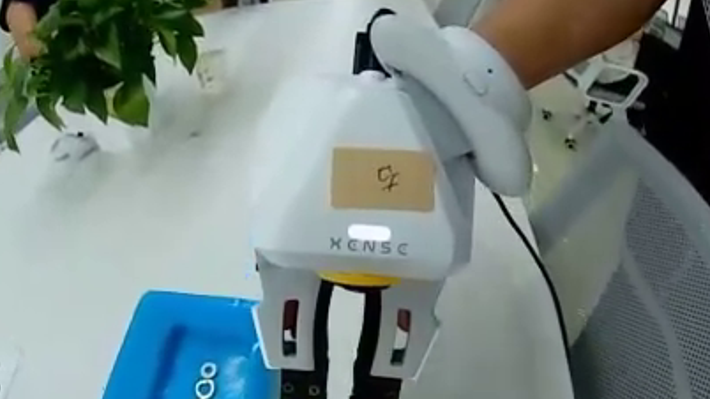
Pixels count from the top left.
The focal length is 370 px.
If I drew a straight line from the tan sticker seen at (371, 179) to the blue container seen at (182, 336), how long would it be?
1: 14.9 centimeters 2: 7.7 centimeters 3: 3.9 centimeters 4: 29.0 centimeters
Answer:
4
Wider than 3.1 centimeters? I mean the tan sticker seen at (371, 179).
1: Yes 2: No
Answer:
2
How far is the tan sticker seen at (371, 179) from where the picture was taken?
1: 17.1 centimeters 2: 9.0 centimeters
Answer:
2
